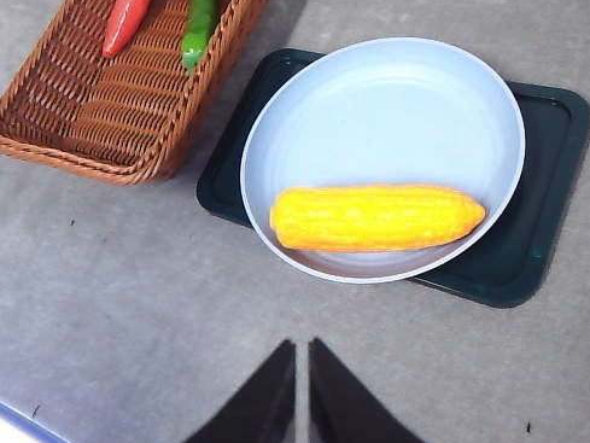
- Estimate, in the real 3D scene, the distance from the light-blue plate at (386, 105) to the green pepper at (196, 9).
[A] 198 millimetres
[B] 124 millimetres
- [A] 198 millimetres
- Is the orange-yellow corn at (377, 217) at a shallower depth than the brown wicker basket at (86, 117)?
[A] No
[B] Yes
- [B] Yes
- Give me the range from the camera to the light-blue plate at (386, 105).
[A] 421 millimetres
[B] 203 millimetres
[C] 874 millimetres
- [A] 421 millimetres
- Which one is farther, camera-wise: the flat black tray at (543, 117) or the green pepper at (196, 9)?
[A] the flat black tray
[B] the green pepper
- [B] the green pepper
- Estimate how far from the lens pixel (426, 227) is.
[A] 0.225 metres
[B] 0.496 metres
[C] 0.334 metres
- [C] 0.334 metres
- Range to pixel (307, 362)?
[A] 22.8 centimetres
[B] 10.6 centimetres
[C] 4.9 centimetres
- [B] 10.6 centimetres
